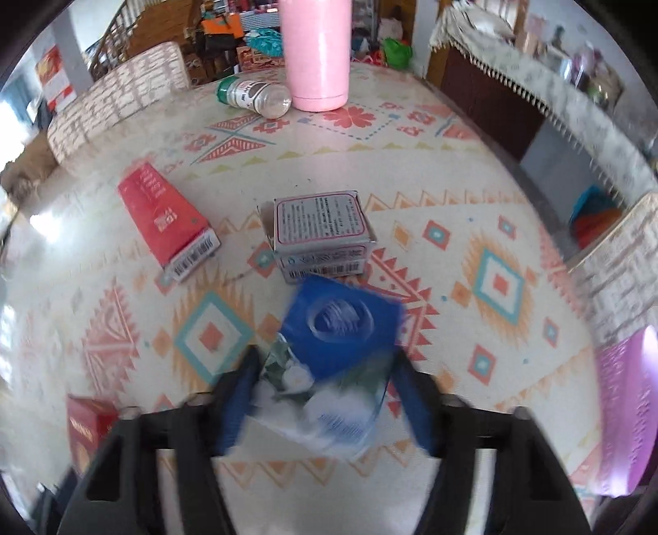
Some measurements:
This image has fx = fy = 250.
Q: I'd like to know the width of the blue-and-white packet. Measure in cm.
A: 5.0cm
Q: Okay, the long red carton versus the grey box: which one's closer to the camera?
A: the grey box
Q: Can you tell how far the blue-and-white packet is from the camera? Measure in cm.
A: 9.8cm
